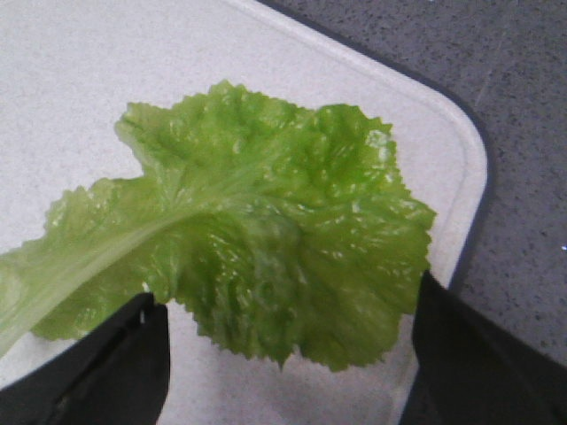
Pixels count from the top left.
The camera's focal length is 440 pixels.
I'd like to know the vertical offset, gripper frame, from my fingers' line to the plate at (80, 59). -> Up 0.061 m
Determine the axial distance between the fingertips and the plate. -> ~0.110 m
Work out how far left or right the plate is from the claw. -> Left 0.094 m
